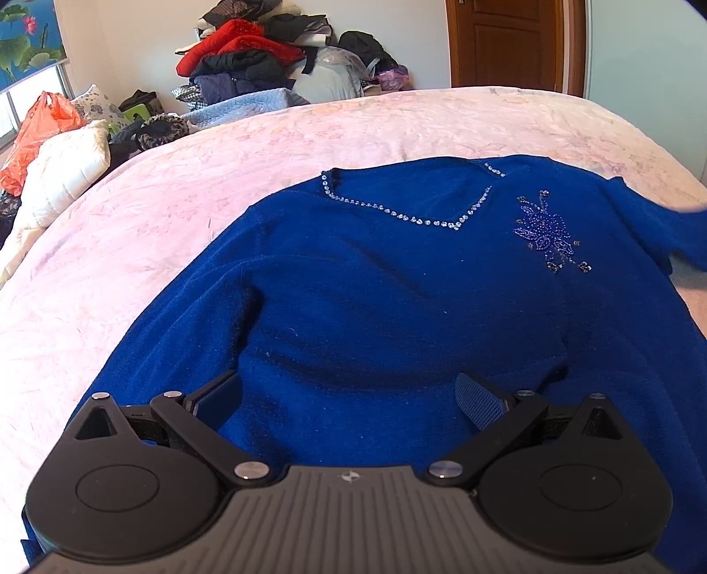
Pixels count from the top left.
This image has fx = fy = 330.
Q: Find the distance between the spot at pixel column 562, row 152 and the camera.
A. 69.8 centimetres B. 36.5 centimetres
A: B. 36.5 centimetres
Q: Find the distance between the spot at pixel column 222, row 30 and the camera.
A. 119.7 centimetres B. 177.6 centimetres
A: A. 119.7 centimetres
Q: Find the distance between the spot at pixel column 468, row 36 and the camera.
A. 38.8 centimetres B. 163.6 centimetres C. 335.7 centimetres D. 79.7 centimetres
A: B. 163.6 centimetres
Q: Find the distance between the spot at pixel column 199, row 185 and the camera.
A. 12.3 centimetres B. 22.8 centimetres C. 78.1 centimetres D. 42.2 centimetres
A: D. 42.2 centimetres
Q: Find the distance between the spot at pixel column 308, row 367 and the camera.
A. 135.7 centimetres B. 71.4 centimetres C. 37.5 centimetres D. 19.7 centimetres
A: D. 19.7 centimetres
